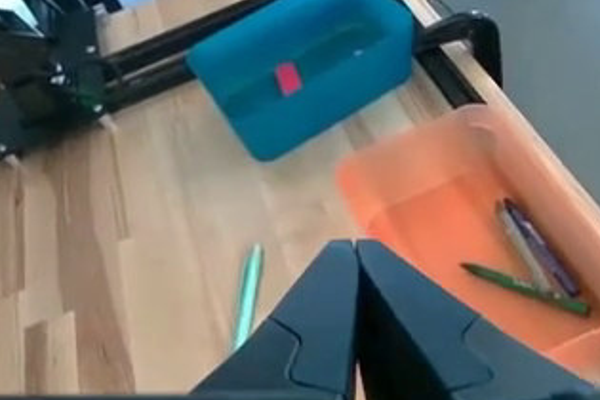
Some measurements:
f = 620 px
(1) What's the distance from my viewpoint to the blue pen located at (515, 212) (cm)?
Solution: 45.6
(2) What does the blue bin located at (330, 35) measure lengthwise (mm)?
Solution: 201
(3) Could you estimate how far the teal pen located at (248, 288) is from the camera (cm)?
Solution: 47.8
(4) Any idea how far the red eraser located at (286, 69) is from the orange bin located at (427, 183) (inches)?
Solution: 8.2
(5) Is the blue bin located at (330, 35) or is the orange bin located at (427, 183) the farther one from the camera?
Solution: blue bin
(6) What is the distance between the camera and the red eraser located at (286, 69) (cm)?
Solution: 62.8
